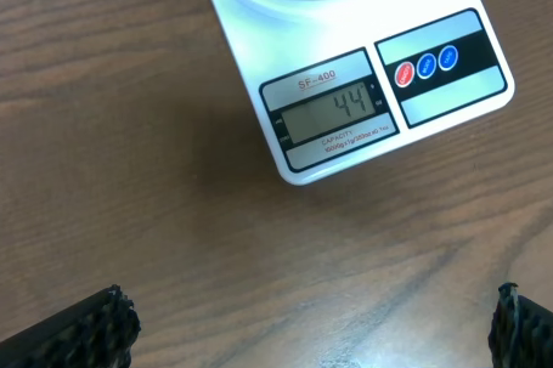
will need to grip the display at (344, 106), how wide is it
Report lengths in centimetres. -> I'd estimate 2.0 centimetres.
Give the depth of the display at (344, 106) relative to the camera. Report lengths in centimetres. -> Roughly 22.8 centimetres from the viewpoint.
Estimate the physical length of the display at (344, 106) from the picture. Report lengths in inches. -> Estimated 2.0 inches.
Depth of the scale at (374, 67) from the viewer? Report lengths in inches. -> 9.1 inches or so.
